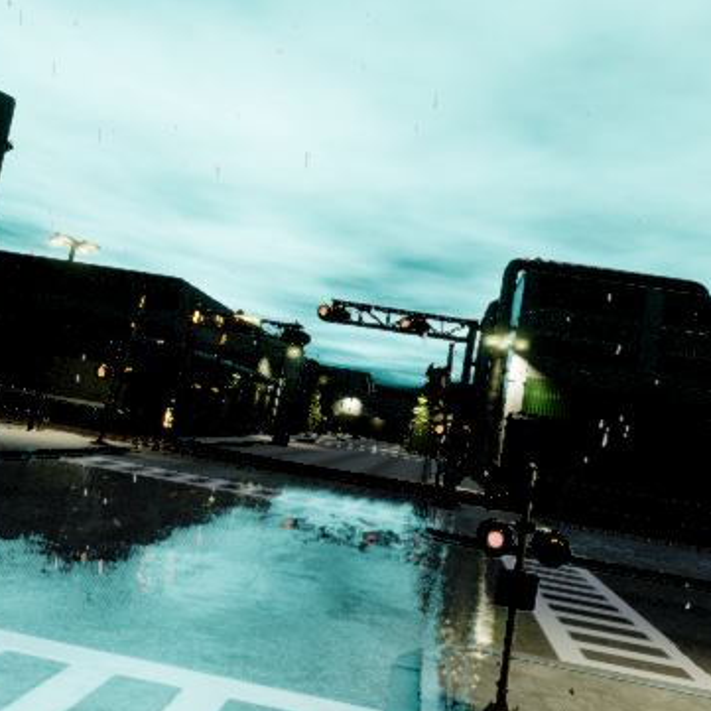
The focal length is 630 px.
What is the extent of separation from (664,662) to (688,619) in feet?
15.4

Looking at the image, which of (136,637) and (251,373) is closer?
(136,637)

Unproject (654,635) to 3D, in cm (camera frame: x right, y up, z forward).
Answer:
(646, -604, 1338)

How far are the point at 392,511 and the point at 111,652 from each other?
19.3m

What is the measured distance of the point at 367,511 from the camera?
1001 inches

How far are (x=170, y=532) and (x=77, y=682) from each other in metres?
8.54

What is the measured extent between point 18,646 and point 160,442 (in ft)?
102

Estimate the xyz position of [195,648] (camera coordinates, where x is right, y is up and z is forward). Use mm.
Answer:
(-2158, -4038, 8815)

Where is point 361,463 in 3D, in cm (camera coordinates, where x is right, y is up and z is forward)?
(65, -951, 5467)

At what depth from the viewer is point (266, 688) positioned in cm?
793

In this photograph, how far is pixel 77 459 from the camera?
2650 cm

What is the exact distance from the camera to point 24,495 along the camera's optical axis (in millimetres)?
17431

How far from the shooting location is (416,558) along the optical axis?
57.4 ft

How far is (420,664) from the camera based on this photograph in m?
9.08

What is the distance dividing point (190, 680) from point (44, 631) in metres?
2.28

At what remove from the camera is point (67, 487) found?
1972 centimetres

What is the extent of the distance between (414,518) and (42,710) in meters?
19.8

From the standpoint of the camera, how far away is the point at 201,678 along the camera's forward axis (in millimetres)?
7929

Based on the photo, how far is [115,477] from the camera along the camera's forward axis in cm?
2330

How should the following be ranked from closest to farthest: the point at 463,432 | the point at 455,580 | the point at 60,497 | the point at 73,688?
1. the point at 73,688
2. the point at 455,580
3. the point at 60,497
4. the point at 463,432

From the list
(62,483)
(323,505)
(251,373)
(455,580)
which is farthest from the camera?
(251,373)

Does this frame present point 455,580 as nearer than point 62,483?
Yes

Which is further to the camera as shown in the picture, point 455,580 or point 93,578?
point 455,580
